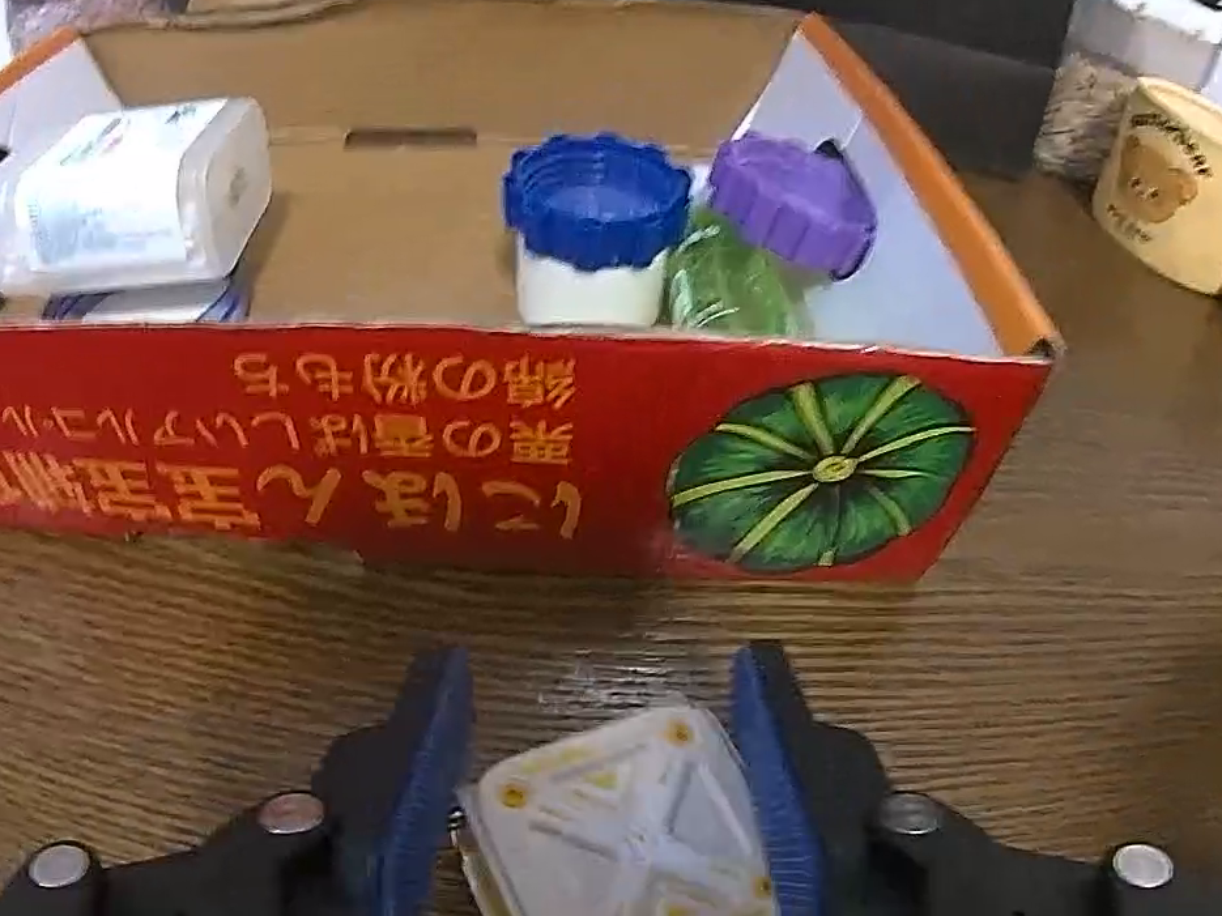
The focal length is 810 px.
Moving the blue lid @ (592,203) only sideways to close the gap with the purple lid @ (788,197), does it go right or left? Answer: right
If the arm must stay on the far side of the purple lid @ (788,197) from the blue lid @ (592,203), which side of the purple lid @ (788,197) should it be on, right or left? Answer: right
